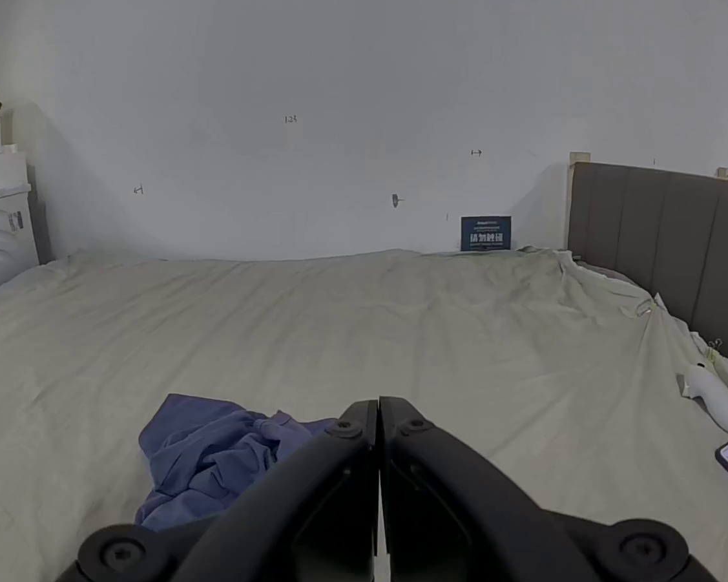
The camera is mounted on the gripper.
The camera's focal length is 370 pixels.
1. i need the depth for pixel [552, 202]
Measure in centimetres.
112.7
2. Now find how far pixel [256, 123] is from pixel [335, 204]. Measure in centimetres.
38.7
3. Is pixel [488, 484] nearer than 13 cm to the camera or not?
yes
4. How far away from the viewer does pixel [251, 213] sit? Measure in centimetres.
121.3
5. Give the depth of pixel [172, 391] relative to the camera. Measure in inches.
20.1
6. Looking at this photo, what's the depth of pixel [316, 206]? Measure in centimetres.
119.0
